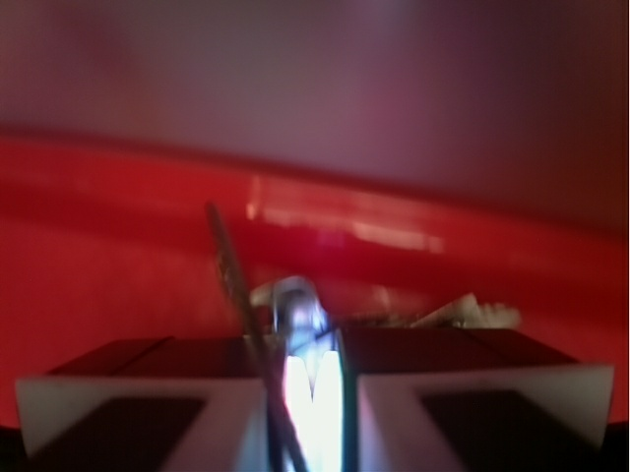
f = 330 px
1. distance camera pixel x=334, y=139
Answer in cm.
It's about 9.4 centimeters away.
